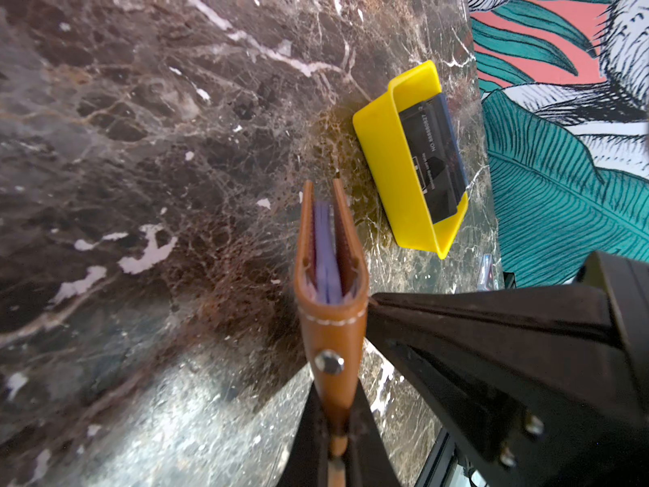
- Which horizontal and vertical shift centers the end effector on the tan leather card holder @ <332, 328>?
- left 0 millimetres / up 44 millimetres
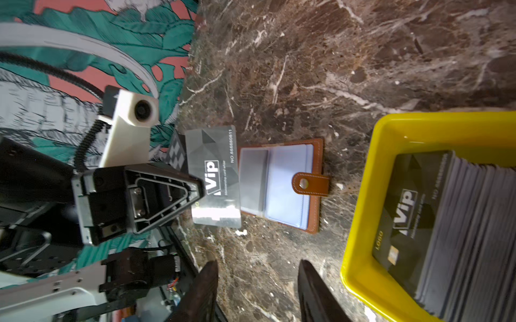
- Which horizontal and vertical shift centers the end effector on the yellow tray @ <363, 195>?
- right 85 millimetres / up 5 millimetres
